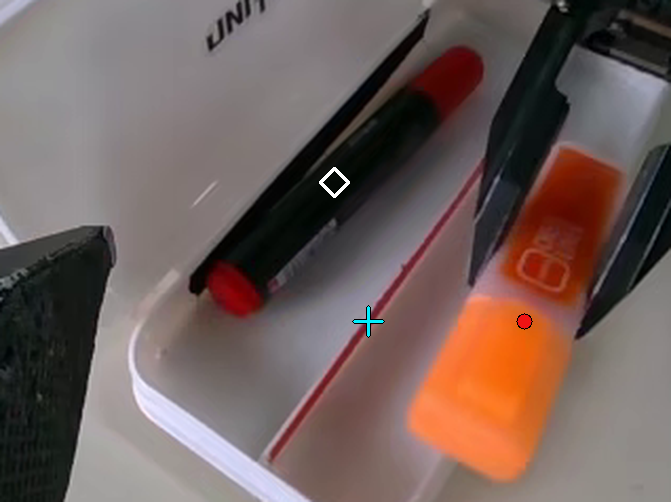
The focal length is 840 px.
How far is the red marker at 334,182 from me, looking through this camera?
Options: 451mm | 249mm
249mm
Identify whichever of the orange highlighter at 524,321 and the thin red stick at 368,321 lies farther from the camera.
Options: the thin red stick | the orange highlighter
the thin red stick
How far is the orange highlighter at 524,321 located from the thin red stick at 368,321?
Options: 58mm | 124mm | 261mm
58mm
